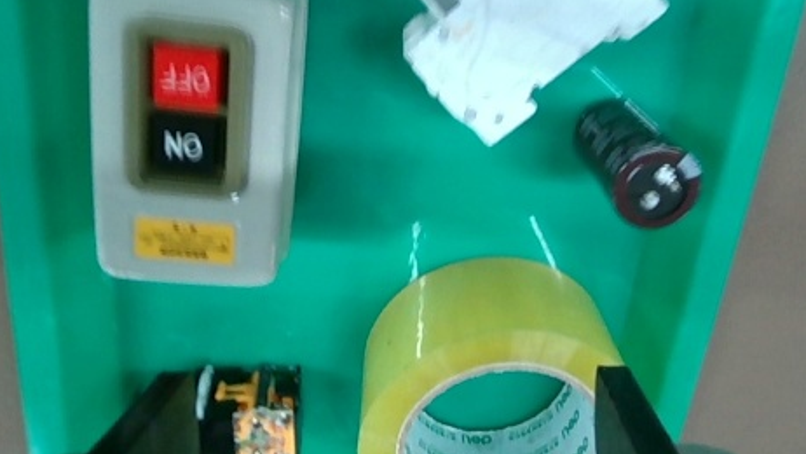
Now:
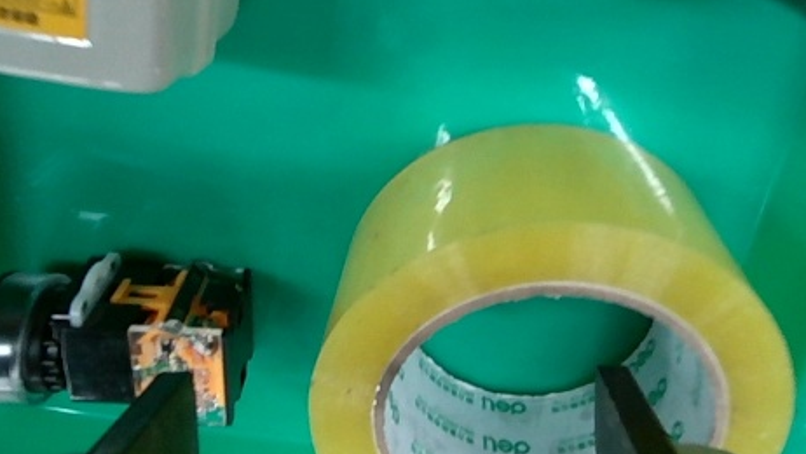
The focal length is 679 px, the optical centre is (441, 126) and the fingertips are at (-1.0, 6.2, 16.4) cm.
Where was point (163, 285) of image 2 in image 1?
[245, 383]
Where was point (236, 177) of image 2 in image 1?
[288, 307]
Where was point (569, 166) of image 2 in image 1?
[504, 291]
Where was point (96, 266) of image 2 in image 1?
[202, 376]
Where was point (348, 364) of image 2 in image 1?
[380, 426]
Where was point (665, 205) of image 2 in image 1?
[565, 310]
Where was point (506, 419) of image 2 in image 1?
[479, 448]
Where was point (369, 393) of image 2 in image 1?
[394, 442]
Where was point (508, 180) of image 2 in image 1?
[467, 302]
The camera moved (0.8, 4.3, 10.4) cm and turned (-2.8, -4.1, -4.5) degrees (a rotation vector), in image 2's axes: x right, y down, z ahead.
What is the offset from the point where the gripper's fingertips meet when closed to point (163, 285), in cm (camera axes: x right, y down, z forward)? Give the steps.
Match in image 1: (245, 383)
Lens distortion: small
Corrected for the turn = (245, 383) rotated by (2.8, 4.1, 4.5) degrees = (282, 328)
Disparity in x = 282 - 163 = 119 px
Pixels from centre = 282 - 441 = -159 px
Depth = (focal length * move right - pixels from centre * move ahead) / disparity = (679 * 0.8 - (-159) * 10.4) / 119 = (543.2 - (-1653.6)) / 119 = 2196.8 / 119 = 18.5 cm
Right of the camera = (x - centre x) * depth / focal length = (163 - 441) * 18.5 / 679 = -7.6 cm
Down from the camera = (y - centre y) * depth / focal length = (285 - 126) * 18.5 / 679 = 4.3 cm
Offset = (right, down, depth) - fingertips = (-7.6, 4.3, 18.5) - (-1.0, 6.2, 16.4) = (-6.6, -1.9, 2.1) cm
If I closed now, would that point be between the fingertips? no
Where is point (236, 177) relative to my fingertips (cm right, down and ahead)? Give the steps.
Match in image 1: (288, 307)
Lens distortion: small
Corrected for the turn = (288, 307) rotated by (2.8, 4.1, 4.5) degrees = (328, 259)
Disparity in x = 328 - 236 = 92 px
Pixels from centre = 328 - 441 = -113 px
Depth = (focal length * move right - pixels from centre * move ahead) / disparity = (679 * 0.8 - (-113) * 10.4) / 92 = (543.2 - (-1175.2)) / 92 = 1718.4 / 92 = 18.7 cm
Right of the camera = (x - centre x) * depth / focal length = (236 - 441) * 18.7 / 679 = -5.6 cm
Down from the camera = (y - centre y) * depth / focal length = (177 - 126) * 18.7 / 679 = 1.4 cm
Offset = (right, down, depth) - fingertips = (-5.6, 1.4, 18.7) - (-1.0, 6.2, 16.4) = (-4.6, -4.8, 2.3) cm
If I closed now, would that point be between the fingertips? no
